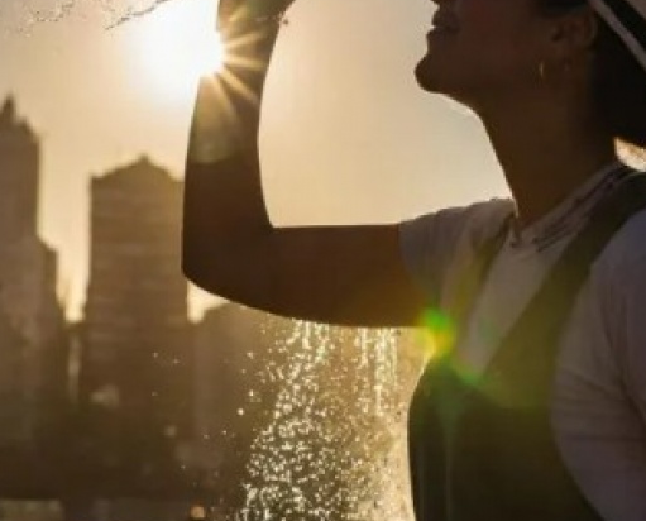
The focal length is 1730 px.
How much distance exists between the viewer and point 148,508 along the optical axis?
10.2 metres

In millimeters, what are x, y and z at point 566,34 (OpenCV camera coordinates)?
(266, -246, 1887)

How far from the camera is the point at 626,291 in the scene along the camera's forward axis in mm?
1599

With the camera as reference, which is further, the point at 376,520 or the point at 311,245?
the point at 376,520

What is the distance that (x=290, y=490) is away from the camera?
14.4 ft

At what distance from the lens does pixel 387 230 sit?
2.14 m

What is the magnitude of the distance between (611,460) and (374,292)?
0.56m

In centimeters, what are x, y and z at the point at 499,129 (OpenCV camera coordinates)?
(20, -14, 192)

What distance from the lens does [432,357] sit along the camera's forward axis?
187cm

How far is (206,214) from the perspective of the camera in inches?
87.5

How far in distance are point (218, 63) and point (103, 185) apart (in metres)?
20.0

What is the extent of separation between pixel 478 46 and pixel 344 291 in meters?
0.41

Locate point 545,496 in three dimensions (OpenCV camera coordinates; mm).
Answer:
(208, 221, 1640)

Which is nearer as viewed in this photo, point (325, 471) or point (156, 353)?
point (325, 471)

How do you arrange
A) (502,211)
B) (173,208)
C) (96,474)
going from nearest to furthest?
(502,211)
(173,208)
(96,474)

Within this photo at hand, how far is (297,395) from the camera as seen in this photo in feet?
13.7

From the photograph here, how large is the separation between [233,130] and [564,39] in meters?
0.52

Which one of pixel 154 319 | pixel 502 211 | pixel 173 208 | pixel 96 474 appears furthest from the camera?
pixel 96 474

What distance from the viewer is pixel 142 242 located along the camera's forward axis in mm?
16958

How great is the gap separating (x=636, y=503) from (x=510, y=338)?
20 cm

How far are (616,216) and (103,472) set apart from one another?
18039 mm

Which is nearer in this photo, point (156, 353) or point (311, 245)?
point (311, 245)

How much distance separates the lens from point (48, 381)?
98.7 feet
